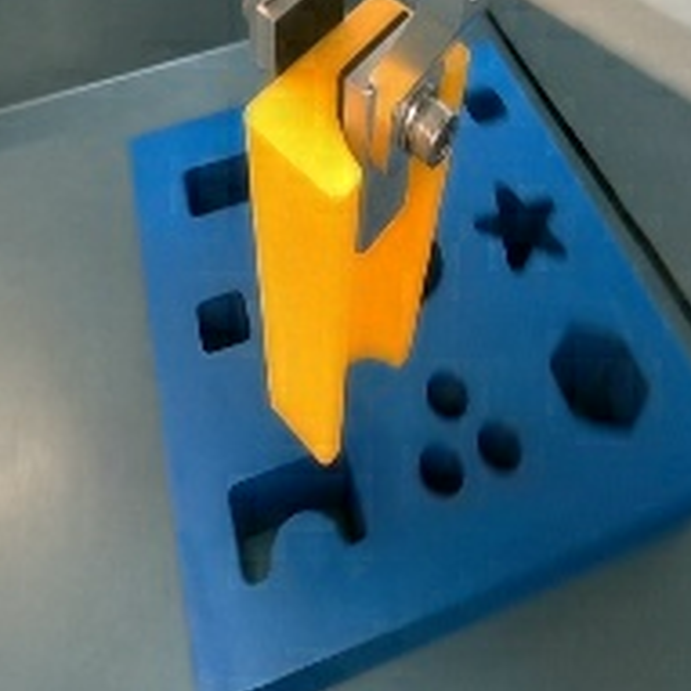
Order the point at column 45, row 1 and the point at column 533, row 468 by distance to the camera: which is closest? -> The point at column 533, row 468
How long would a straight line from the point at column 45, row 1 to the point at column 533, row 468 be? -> 37.6 centimeters
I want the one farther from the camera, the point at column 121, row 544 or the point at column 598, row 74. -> The point at column 598, row 74
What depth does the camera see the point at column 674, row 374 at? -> 25.8 centimeters
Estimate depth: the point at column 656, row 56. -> 6.6 centimeters
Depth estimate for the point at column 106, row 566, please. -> 26.0 centimeters
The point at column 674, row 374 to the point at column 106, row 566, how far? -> 26.4 centimeters
